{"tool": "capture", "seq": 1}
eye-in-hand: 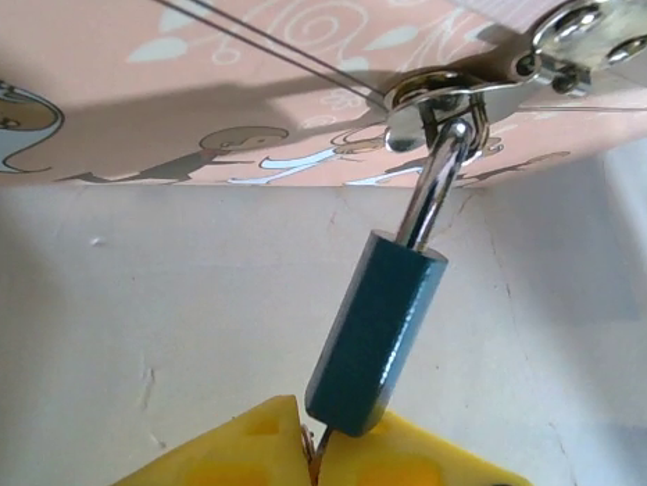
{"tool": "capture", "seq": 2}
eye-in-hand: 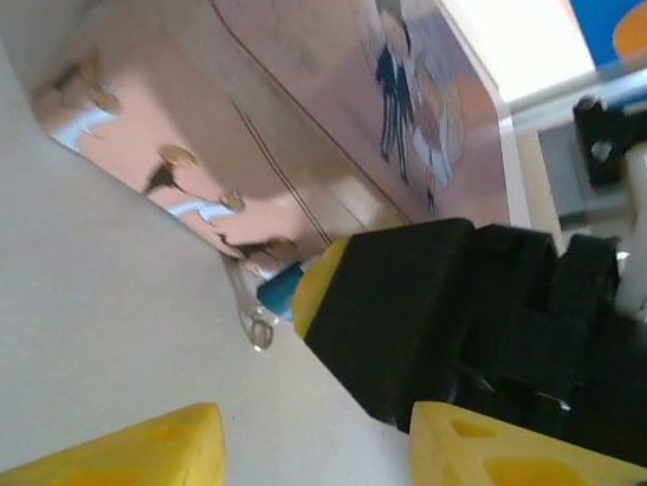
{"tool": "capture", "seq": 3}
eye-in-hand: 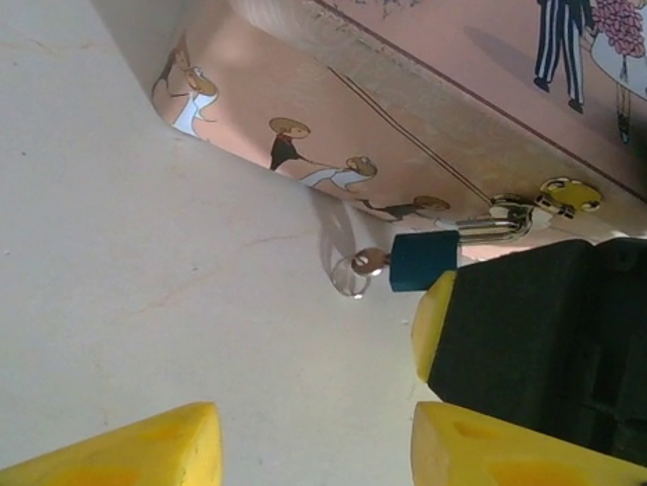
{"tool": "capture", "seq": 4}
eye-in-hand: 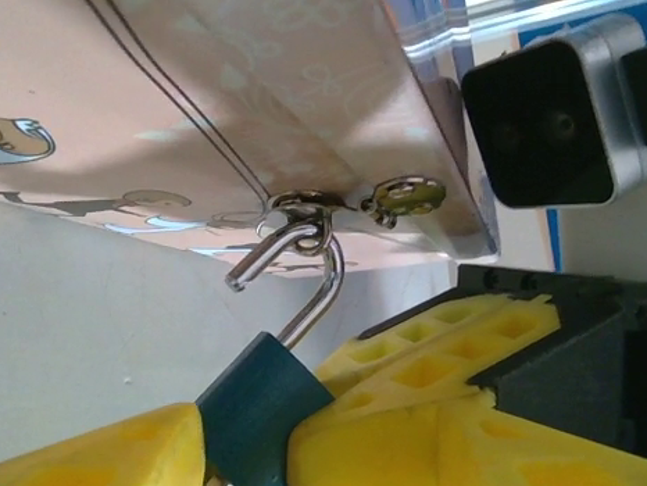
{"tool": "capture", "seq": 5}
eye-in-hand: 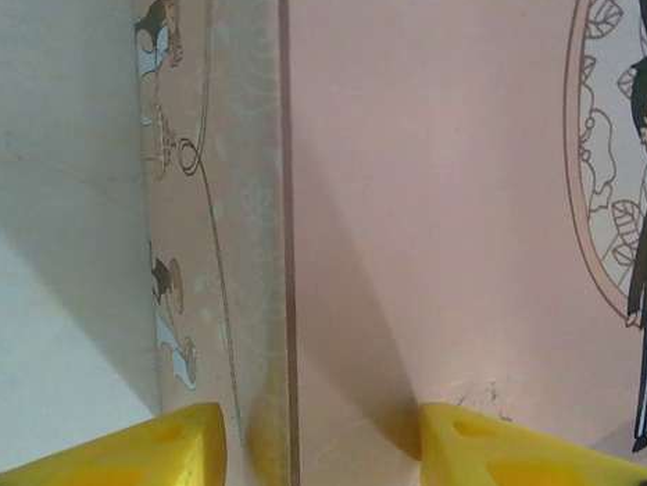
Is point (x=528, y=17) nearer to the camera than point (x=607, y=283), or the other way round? point (x=528, y=17)
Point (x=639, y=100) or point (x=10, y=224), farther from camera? point (x=10, y=224)
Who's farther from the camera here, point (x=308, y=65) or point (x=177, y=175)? point (x=177, y=175)
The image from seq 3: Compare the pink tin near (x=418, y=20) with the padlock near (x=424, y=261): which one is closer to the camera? pink tin
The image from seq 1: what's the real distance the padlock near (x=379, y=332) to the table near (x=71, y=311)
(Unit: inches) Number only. 2.1
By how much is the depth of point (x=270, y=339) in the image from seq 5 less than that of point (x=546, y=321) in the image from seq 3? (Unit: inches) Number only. 2.4
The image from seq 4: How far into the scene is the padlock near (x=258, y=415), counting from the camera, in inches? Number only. 4.0
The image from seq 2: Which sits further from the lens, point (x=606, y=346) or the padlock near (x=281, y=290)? padlock near (x=281, y=290)
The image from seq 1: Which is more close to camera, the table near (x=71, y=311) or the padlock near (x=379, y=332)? padlock
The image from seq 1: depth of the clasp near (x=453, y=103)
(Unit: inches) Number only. 3.0
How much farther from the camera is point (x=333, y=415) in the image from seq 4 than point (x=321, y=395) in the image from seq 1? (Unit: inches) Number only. 1.2
